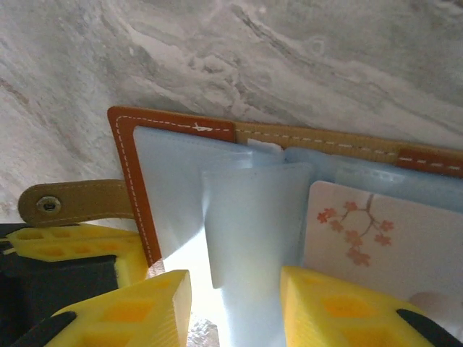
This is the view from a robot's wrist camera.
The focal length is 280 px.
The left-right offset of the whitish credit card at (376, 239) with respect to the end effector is 4 cm right.
